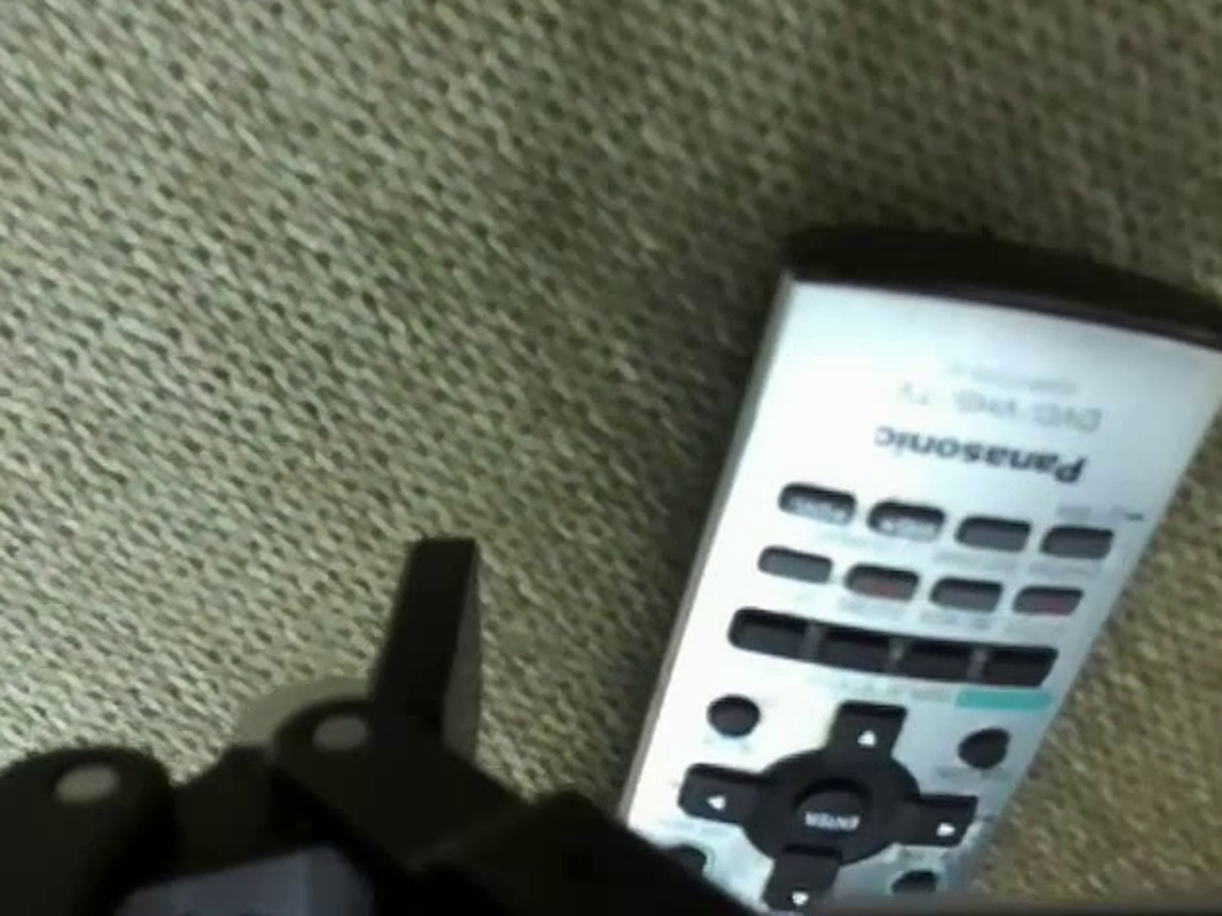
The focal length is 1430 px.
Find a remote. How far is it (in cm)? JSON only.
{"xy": [987, 384], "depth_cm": 15.0}
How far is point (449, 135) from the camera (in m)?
0.16
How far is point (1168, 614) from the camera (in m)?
0.20
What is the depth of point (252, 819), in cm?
11.3
